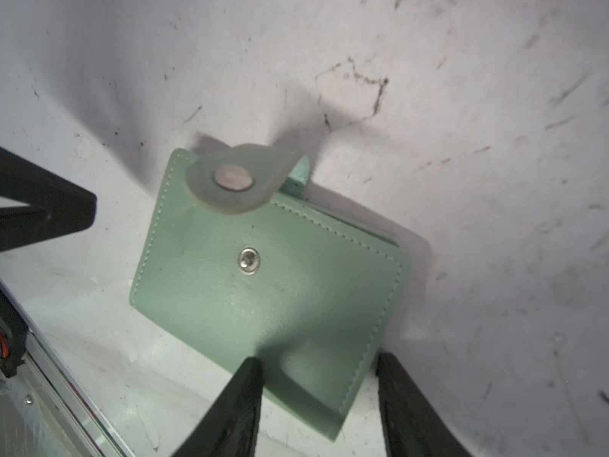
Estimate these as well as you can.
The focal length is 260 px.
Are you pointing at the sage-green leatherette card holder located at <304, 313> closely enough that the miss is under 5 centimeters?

yep

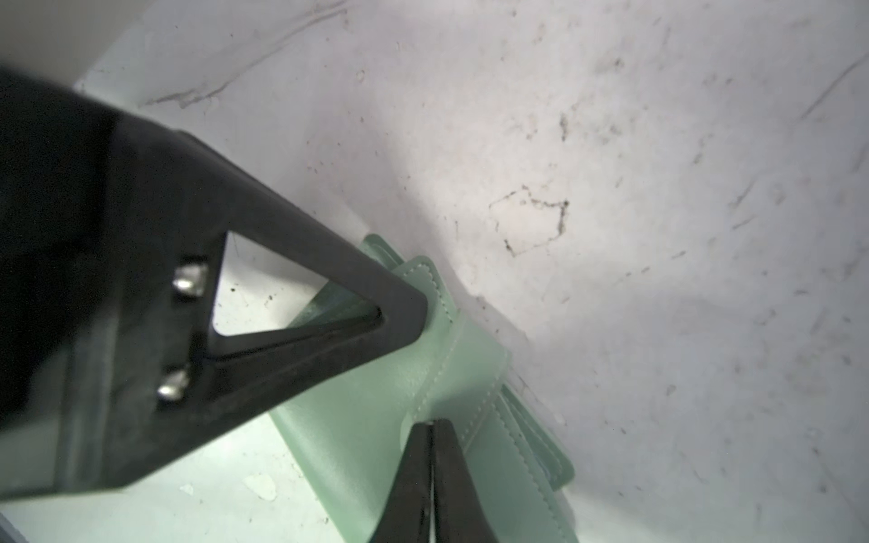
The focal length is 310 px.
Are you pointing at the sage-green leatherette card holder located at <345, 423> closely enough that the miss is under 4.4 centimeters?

yep

